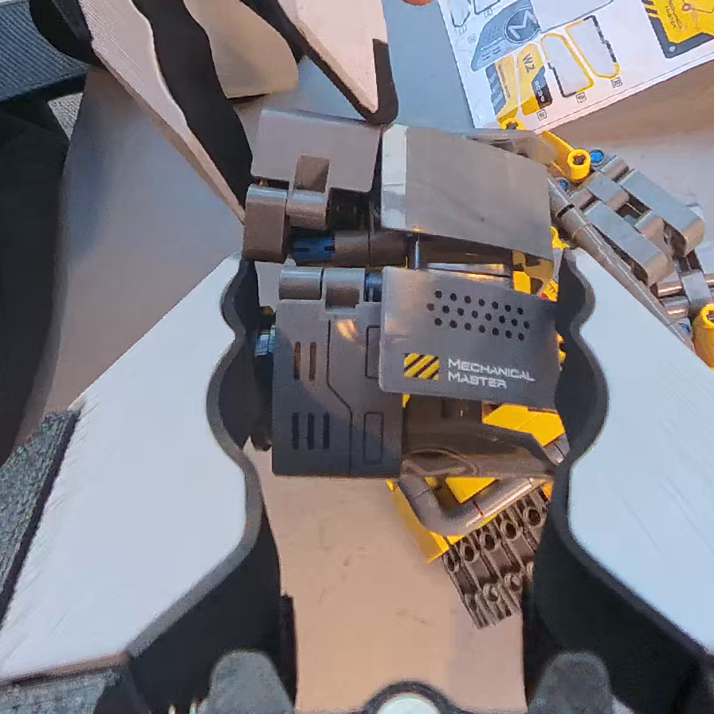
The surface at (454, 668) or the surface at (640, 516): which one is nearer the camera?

the surface at (640, 516)

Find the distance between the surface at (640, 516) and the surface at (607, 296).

about 5.0 centimetres

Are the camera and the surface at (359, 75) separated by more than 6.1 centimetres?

yes

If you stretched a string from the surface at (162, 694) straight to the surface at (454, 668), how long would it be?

about 23.6 centimetres

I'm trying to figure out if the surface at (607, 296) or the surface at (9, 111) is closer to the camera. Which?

the surface at (607, 296)

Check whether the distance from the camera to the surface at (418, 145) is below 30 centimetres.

yes

